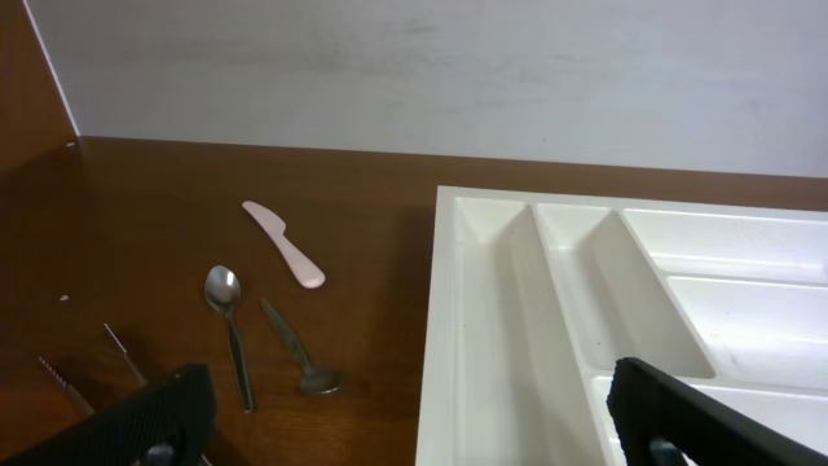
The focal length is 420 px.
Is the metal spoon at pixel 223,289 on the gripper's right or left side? left
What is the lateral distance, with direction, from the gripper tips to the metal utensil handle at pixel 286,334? left 3.9 inches
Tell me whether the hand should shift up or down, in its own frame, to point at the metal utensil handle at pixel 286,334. down
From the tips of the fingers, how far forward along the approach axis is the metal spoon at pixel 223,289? about 8.7 inches
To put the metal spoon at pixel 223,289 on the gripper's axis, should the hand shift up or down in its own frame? down
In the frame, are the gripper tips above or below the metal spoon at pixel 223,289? below
